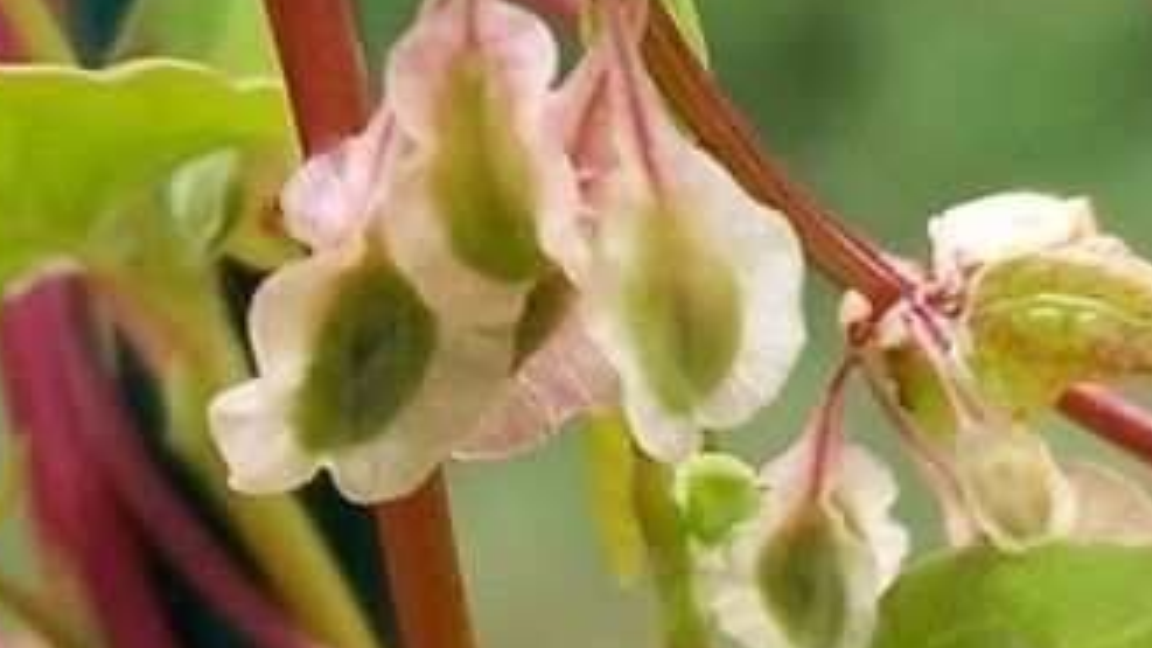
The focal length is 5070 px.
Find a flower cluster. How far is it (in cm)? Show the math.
Position in the image: (505, 271)
Edges: (211, 404), (737, 187)
Apparent span = √((737 - 211)² + (404 - 187)²) = 569 px
Actual span ≈ 1.6 cm
Depth = focal length × actual span / apparent span = 5070 × 1.6 / 569 = 14.3 cm
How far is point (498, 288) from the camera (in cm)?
14.3
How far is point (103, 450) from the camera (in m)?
0.19
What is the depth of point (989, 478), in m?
0.15
